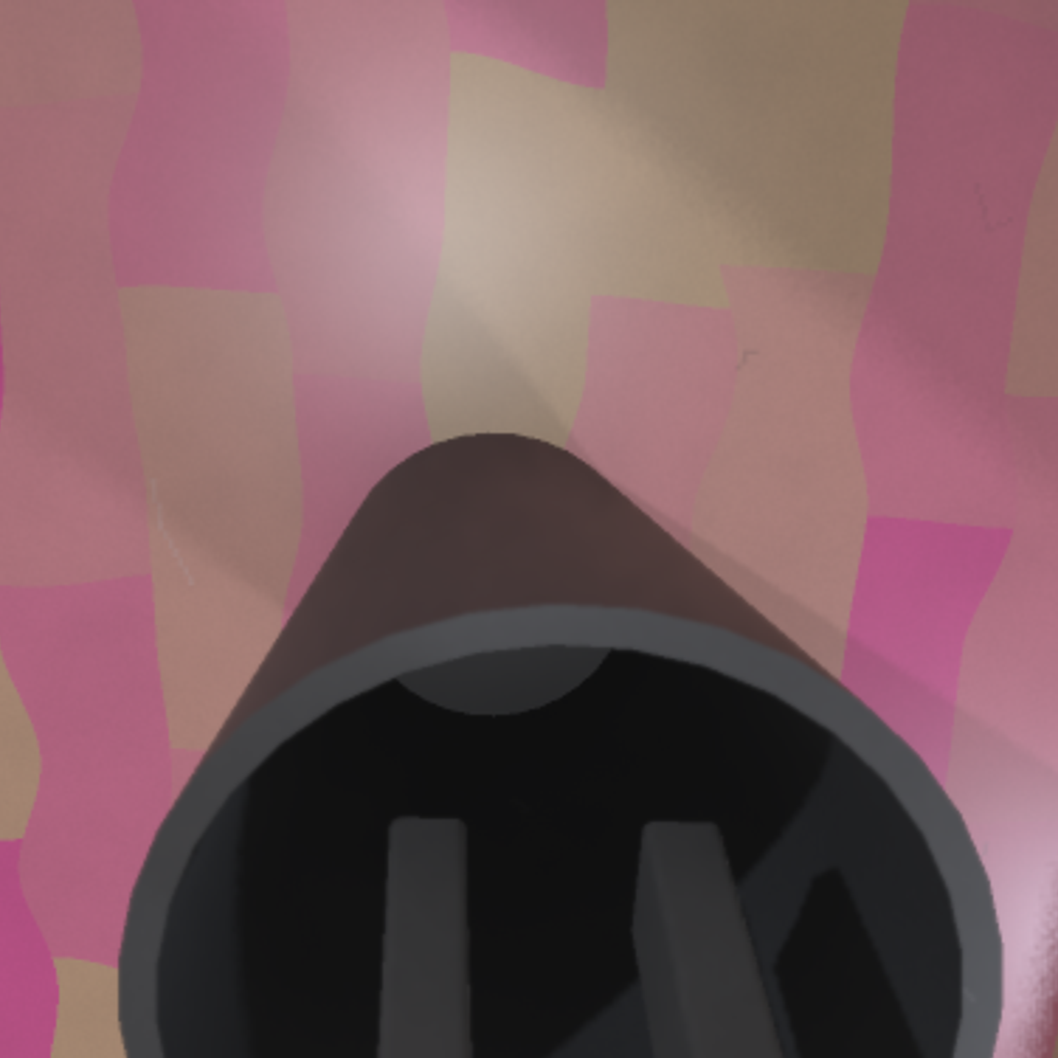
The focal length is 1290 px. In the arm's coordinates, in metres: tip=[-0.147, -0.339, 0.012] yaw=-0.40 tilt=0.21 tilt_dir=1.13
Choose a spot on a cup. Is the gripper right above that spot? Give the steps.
Cup: pixel (547, 806)
Spot straight below the gripper: (496, 555)
Offset right in the picture ≈ 0.006 m
Offset up in the picture ≈ -0.028 m
Picture right, in the arm's axes = (cos(yaw), sin(yaw)) = (cos(-0.40), sin(-0.40)) = (0.921, -0.389)
Picture up, in the arm's axes = (-sin(yaw), cos(yaw)) = (0.389, 0.921)
Move = offset right × picture right + offset up × picture up = 0.006 × (0.921, -0.389) + (-0.028) × (0.389, 0.921) = (-0.005, -0.028) m
Target = tip + move = (-0.147, -0.339) + (-0.005, -0.028) = (-0.152, -0.367) m
Distance to move = √((-0.005)² + (-0.028)²) = 0.028 m
Lined up (within 0.02 m)? 0.028 ≥ 0.02, so no
